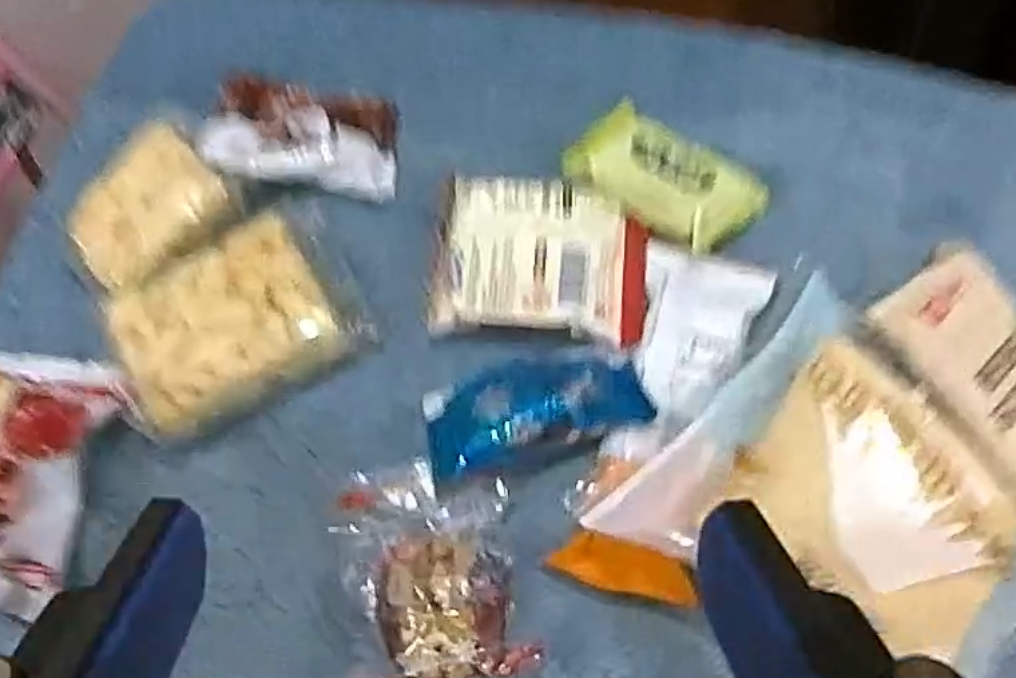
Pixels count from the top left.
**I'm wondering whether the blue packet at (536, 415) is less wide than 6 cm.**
yes

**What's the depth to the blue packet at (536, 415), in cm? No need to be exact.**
27 cm

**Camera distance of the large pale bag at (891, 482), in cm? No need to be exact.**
23 cm

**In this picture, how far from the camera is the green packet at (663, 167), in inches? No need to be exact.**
12 in

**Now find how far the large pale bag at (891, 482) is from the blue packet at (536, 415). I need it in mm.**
122 mm

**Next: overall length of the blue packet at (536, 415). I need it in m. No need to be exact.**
0.08 m

